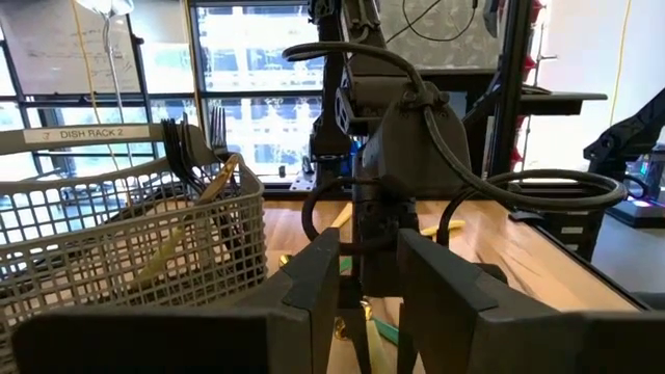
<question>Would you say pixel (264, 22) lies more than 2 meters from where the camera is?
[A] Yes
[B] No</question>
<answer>A</answer>
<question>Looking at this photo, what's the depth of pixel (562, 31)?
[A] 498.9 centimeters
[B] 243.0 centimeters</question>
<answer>B</answer>
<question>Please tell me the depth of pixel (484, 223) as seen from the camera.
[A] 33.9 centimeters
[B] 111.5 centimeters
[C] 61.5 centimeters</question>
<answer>C</answer>
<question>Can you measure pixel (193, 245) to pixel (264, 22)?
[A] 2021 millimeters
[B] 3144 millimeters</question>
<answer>B</answer>
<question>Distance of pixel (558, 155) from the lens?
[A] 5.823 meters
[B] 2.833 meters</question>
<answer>B</answer>
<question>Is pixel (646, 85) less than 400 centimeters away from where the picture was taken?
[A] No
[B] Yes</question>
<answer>B</answer>
